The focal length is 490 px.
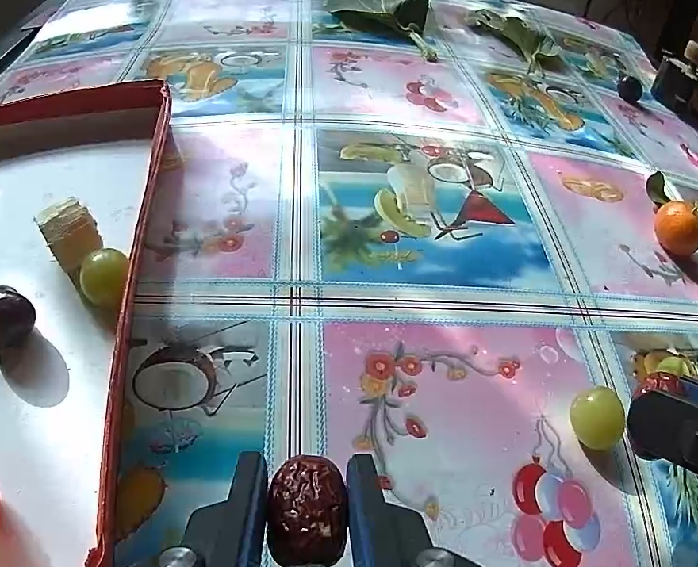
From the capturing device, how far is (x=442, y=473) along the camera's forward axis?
6.67 inches

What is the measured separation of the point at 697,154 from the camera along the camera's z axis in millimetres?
403

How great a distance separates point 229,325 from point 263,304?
18 millimetres

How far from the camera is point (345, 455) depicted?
170 millimetres

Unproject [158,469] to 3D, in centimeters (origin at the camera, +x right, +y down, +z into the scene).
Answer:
(-6.8, 6.6, 15.6)

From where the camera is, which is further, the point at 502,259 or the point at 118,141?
the point at 118,141

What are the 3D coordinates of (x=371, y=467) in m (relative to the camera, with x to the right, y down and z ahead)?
(0.006, 0.044, 0.111)

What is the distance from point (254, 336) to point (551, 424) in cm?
13.1

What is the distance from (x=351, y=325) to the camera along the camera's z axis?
0.686 ft

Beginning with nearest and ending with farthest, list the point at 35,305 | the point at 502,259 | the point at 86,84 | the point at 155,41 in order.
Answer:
1. the point at 35,305
2. the point at 502,259
3. the point at 86,84
4. the point at 155,41

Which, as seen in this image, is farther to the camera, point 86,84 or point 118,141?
point 86,84

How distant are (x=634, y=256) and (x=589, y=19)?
1.460 metres

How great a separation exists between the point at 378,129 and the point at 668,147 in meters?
0.306

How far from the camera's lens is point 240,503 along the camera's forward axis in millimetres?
93

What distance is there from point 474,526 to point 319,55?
37.7 cm

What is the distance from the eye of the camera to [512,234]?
0.263 meters

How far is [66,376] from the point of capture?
0.172 m

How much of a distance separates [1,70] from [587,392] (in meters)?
0.557

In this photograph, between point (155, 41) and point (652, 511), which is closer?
point (652, 511)

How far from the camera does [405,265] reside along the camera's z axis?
23.7cm

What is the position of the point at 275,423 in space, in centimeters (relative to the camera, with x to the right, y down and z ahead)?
(-2.7, 5.2, 17.5)

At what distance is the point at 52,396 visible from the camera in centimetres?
16.5

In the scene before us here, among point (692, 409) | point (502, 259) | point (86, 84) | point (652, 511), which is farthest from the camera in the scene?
point (86, 84)
